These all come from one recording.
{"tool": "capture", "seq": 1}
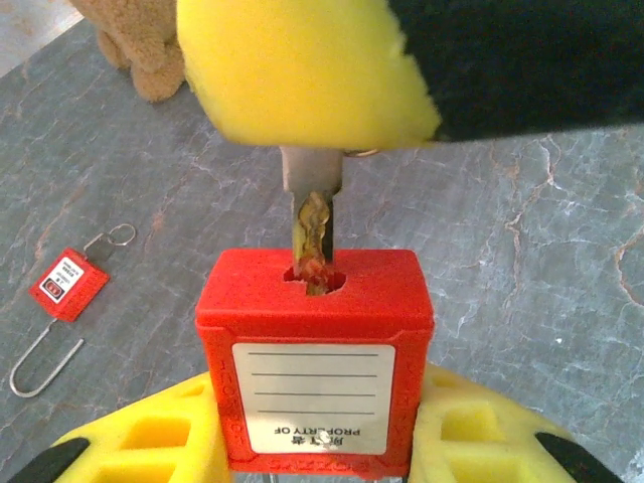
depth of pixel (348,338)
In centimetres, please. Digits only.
6.3
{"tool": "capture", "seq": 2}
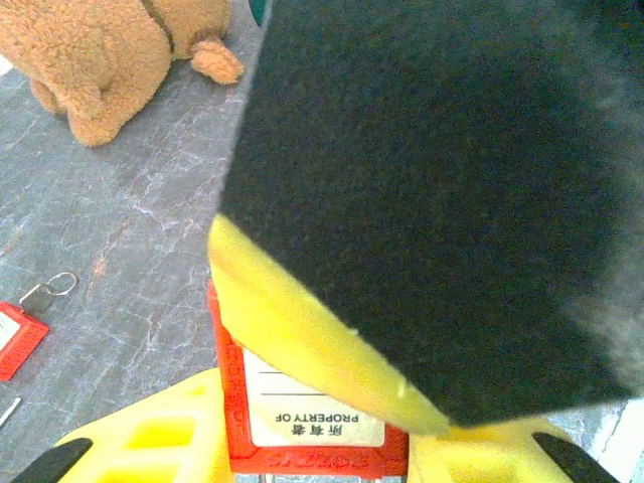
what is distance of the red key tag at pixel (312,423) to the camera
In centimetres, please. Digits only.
7.1
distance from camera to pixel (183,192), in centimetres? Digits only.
35.7
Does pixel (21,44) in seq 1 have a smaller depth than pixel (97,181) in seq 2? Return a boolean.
False
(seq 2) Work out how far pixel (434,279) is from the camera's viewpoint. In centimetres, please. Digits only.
3.7
